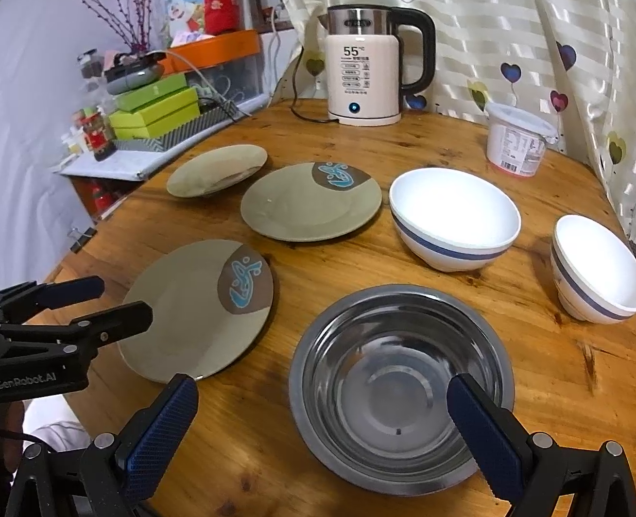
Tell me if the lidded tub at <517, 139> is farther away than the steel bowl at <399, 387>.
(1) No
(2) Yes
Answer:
(2)
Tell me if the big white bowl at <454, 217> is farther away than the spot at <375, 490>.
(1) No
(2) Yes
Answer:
(2)
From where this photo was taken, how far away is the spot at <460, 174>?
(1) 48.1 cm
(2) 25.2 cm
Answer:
(2)
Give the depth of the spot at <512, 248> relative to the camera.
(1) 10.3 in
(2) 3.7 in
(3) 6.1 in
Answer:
(1)
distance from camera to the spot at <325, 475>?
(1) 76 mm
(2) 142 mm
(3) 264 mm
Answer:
(2)
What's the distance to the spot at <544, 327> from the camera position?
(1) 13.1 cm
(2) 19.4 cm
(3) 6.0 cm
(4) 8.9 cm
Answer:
(2)
